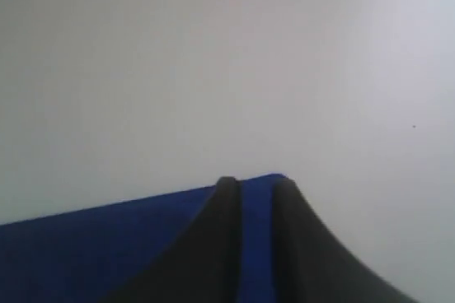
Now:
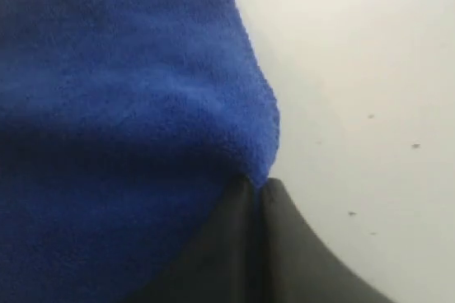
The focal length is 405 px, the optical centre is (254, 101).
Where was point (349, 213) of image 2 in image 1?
out of view
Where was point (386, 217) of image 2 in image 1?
out of view
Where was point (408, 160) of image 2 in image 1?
out of view
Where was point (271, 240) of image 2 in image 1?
on the gripper
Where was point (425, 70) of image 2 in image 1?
out of view
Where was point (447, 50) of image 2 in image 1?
out of view
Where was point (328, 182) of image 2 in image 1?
out of view
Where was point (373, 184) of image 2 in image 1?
out of view
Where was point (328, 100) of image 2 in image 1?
out of view
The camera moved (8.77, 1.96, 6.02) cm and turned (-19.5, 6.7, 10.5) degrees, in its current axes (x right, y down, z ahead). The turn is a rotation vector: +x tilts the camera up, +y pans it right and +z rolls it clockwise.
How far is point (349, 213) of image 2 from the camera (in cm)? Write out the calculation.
Match in image 1: out of view, so can't triangulate
Depth ≈ 15.4 cm
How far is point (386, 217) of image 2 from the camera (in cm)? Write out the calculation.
Match in image 1: out of view, so can't triangulate
Depth ≈ 15.3 cm
